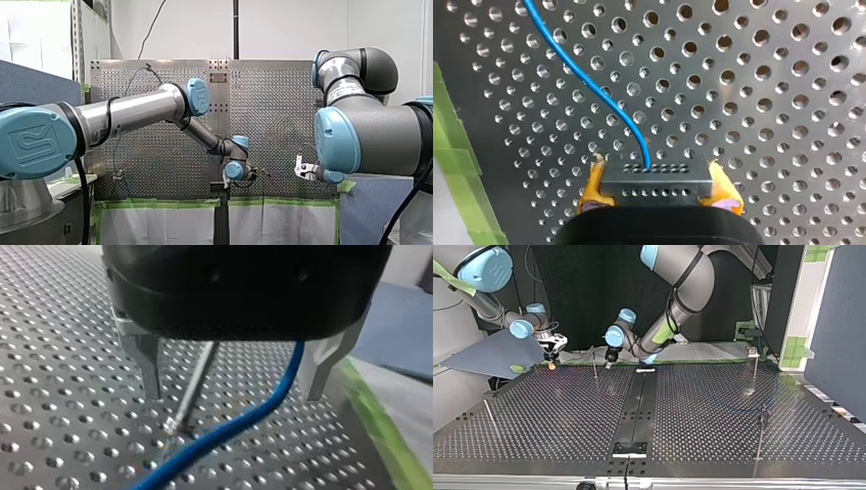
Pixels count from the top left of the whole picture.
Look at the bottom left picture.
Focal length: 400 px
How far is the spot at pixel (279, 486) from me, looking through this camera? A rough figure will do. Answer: That's 22 cm.
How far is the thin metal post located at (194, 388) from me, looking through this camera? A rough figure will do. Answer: That's 23 cm.
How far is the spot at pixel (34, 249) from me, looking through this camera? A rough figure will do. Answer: That's 51 cm.
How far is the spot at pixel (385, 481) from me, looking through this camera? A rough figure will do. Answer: That's 28 cm.
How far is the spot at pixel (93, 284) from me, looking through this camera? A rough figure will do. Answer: That's 46 cm.
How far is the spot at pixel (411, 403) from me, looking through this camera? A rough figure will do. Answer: That's 52 cm.
